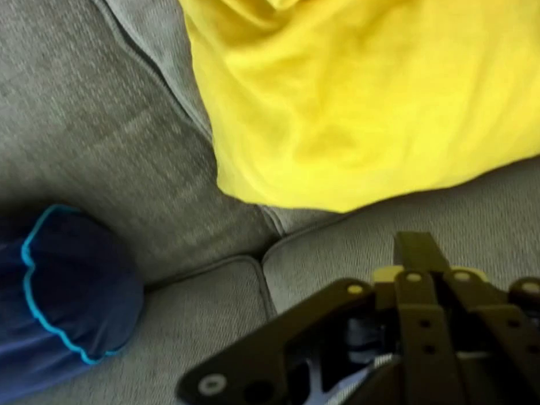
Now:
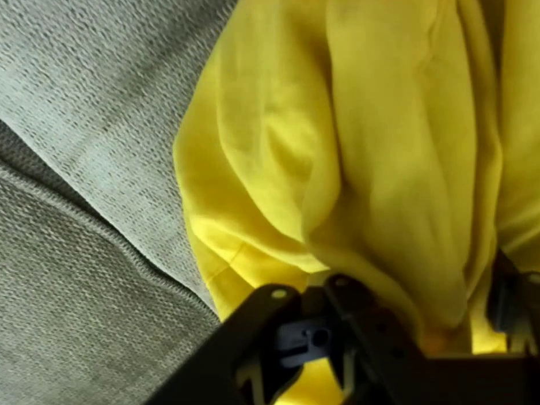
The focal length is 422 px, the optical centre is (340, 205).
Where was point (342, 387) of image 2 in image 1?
on the gripper
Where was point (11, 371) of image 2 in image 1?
[2, 105]
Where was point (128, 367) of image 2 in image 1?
[98, 122]
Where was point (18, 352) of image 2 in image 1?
[10, 85]
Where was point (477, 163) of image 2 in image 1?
out of view
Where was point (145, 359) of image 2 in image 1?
[113, 118]
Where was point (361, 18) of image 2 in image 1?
out of view
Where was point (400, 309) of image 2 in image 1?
moved
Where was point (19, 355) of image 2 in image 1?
[10, 88]
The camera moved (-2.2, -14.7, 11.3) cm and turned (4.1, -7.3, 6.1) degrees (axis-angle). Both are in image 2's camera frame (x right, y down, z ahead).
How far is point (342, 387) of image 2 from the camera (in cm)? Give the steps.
In image 1: it moves with the camera, so can't triangulate
Estimated depth ≈ 11.2 cm
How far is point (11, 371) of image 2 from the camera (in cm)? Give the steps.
In image 1: (2, 105)
Lens distortion: small
Corrected for the turn = (2, 105) rotated by (-4.1, 7.3, -6.1) degrees = (79, 174)
Disparity in y = 174 − 371 = -197 px
Pixels from centre = 174 − 205 = -31 px
Depth = (focal length × move down − pixels from centre × move ahead) / disparity = (422 × (-14.7) − (-31) × 11.3) / (-197) = (-6203.4 − (-350.3)) / (-197) = -5853.1 / (-197) = 29.7 cm
